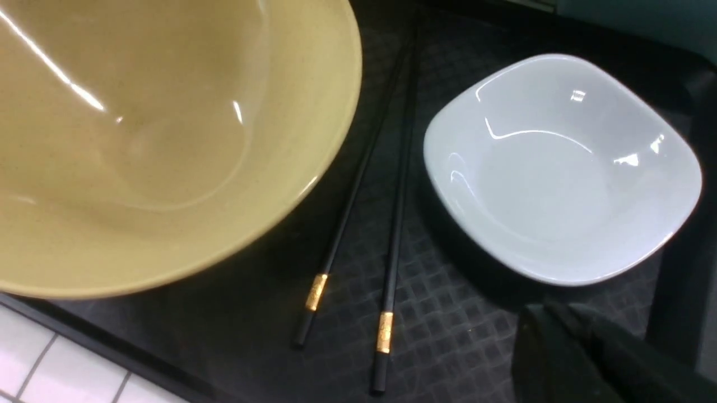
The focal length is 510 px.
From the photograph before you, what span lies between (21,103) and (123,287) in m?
0.16

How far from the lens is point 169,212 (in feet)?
0.94

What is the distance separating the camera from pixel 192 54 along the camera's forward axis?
1.007 ft

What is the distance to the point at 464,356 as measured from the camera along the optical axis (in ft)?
0.84

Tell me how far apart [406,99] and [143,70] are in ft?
0.53

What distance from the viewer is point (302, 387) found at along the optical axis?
0.25 metres

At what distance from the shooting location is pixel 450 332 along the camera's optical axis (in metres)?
0.26

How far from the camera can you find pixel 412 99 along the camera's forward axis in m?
0.33

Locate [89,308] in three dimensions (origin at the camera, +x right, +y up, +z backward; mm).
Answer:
(-152, -53, -277)

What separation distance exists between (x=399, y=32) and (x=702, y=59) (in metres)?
0.19

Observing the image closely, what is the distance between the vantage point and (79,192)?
10.78 inches

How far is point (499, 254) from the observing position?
25.1 centimetres

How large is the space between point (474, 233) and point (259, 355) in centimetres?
12.6

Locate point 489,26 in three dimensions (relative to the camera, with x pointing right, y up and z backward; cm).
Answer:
(8.4, 12.8, -35.4)

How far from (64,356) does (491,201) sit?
24.4 centimetres

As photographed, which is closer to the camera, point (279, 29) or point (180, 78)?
point (279, 29)

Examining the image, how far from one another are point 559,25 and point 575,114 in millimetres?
79

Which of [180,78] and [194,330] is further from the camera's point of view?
[180,78]

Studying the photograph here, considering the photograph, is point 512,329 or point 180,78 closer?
point 512,329

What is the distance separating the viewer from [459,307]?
0.880 ft

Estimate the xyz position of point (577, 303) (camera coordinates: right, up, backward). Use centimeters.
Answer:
(10.9, -4.8, -26.6)
